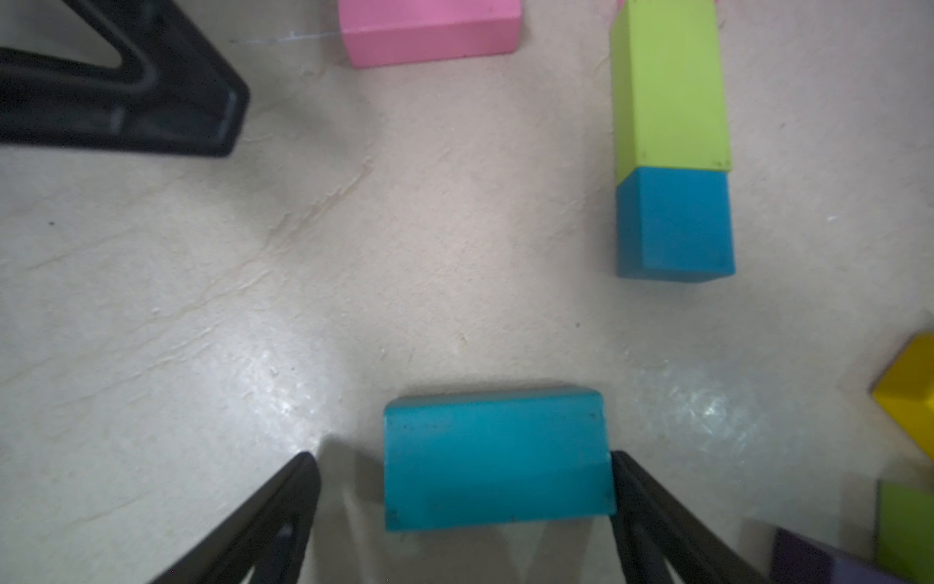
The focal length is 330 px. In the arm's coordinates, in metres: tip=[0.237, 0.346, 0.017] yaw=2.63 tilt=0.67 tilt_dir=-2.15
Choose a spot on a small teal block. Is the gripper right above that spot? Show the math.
Small teal block: pixel (501, 457)
Where the gripper would land: (463, 477)
Offset right in the picture: about 0.010 m
Offset up in the picture: about 0.007 m
Picture right, in the arm's axes = (cos(yaw), sin(yaw)) = (cos(2.63), sin(2.63)) = (-0.872, 0.490)
Picture up, in the arm's axes = (-sin(yaw), cos(yaw)) = (-0.490, -0.872)
Move = offset right * picture right + offset up * picture up = 0.010 * (-0.872, 0.490) + 0.007 * (-0.490, -0.872) = (-0.012, -0.001) m
Goal = tip + move = (0.237, 0.346) + (-0.012, -0.001) = (0.225, 0.345) m
Distance to move = sqrt((-0.012)^2 + (-0.001)^2) = 0.012 m
Lined up (within 0.02 m)? 0.012 < 0.02, so yes
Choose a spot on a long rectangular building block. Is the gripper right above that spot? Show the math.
Long rectangular building block: pixel (669, 106)
Where the gripper would land: (463, 477)
Offset right in the picture: about 0.065 m
Offset up in the picture: about 0.105 m
Picture right, in the arm's axes = (cos(yaw), sin(yaw)) = (cos(2.63), sin(2.63)) = (-0.872, 0.490)
Picture up, in the arm's axes = (-sin(yaw), cos(yaw)) = (-0.490, -0.872)
Move = offset right * picture right + offset up * picture up = 0.065 * (-0.872, 0.490) + 0.105 * (-0.490, -0.872) = (-0.108, -0.060) m
Goal = tip + move = (0.237, 0.346) + (-0.108, -0.060) = (0.129, 0.286) m
Distance to move = sqrt((-0.108)^2 + (-0.060)^2) = 0.124 m
Lined up (within 0.02 m)? 0.124 >= 0.02, so no
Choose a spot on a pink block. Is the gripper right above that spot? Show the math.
Pink block: pixel (394, 31)
Where the gripper would land: (463, 477)
Offset right in the picture: about -0.025 m
Offset up in the picture: about 0.130 m
Picture right, in the arm's axes = (cos(yaw), sin(yaw)) = (cos(2.63), sin(2.63)) = (-0.872, 0.490)
Picture up, in the arm's axes = (-sin(yaw), cos(yaw)) = (-0.490, -0.872)
Move = offset right * picture right + offset up * picture up = -0.025 * (-0.872, 0.490) + 0.130 * (-0.490, -0.872) = (-0.042, -0.126) m
Goal = tip + move = (0.237, 0.346) + (-0.042, -0.126) = (0.195, 0.220) m
Distance to move = sqrt((-0.042)^2 + (-0.126)^2) = 0.133 m
Lined up (within 0.02 m)? 0.133 >= 0.02, so no
